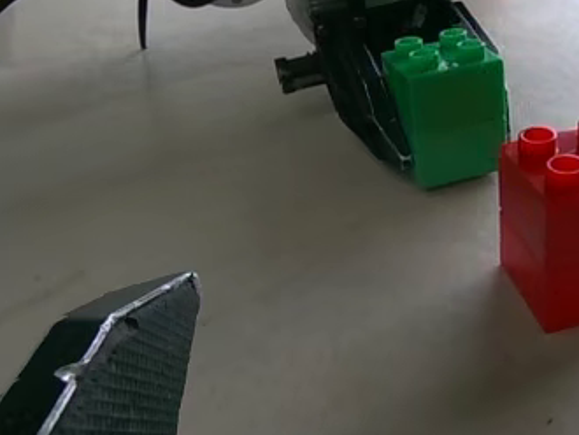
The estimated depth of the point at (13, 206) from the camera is 27 centimetres.
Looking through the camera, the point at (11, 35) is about 46 centimetres away.
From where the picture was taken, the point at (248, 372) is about 17 centimetres away.
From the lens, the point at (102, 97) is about 35 centimetres away.
